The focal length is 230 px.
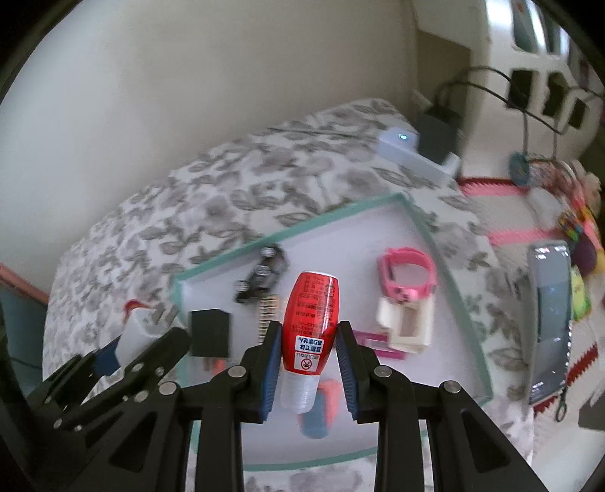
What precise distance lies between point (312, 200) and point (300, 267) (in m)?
0.095

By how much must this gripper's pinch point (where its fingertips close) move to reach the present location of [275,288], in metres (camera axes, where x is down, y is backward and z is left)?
(-0.013, -0.122, 0.035)

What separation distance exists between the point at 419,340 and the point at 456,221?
158 mm

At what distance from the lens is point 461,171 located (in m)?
0.254

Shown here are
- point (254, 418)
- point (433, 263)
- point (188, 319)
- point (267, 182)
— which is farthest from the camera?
point (267, 182)

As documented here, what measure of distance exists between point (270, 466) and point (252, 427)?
4.8 centimetres

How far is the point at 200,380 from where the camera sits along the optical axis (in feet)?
0.743

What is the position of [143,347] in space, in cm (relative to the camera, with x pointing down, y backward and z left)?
(5.1, -11.6, 10.4)

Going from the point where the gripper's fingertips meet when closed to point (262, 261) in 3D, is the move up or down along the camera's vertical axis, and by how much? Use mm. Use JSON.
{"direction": "up", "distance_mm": 42}

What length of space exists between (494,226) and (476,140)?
0.378ft

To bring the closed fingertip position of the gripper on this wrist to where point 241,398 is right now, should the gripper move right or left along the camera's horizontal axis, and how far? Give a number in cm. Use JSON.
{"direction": "left", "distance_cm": 2.3}

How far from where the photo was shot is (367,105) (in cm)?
36.7

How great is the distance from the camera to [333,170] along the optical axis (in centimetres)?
30.7

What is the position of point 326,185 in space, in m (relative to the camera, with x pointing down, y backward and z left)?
(-0.108, -0.298, -0.027)

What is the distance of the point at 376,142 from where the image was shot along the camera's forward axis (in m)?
0.315

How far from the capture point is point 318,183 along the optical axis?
0.302 metres

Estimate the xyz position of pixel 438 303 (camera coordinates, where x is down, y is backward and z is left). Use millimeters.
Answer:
(36, -201, -130)

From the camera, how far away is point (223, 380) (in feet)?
0.234

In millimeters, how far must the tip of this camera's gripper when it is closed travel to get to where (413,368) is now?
124

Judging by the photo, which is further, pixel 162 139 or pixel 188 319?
pixel 162 139

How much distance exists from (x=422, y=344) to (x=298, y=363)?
4.35 inches

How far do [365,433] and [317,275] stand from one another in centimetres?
16.4

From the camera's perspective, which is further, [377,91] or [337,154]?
[377,91]

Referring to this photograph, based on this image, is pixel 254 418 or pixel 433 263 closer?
pixel 254 418

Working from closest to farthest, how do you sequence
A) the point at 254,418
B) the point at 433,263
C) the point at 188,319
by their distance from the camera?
1. the point at 254,418
2. the point at 433,263
3. the point at 188,319

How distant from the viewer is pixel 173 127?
1.271ft

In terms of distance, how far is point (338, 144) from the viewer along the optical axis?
1.083ft
